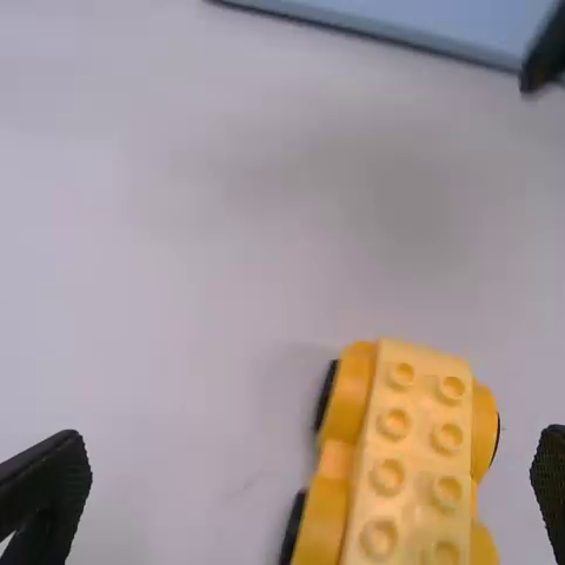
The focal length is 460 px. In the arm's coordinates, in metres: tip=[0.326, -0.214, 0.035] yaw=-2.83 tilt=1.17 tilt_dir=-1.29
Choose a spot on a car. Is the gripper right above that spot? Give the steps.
Car: at (417, 460)
Spot straight below the gripper: (300, 510)
Offset right in the image ≈ 0.033 m
Offset up in the image ≈ 0.012 m
Image right, in the arm's axes = (cos(yaw), sin(yaw)) = (cos(-2.83), sin(-2.83)) = (-0.952, -0.307)
Image up, in the arm's axes = (-sin(yaw), cos(yaw)) = (0.307, -0.952)
Move = offset right × image right + offset up × image up = 0.033 × (-0.952, -0.307) + 0.012 × (0.307, -0.952) = (-0.028, -0.022) m
New position = tip + move = (0.326, -0.214) + (-0.028, -0.022) = (0.298, -0.236) m
Distance to move = √((-0.028)² + (-0.022)²) = 0.036 m
Lined up (within 0.02 m)? 0.036 ≥ 0.02, so no
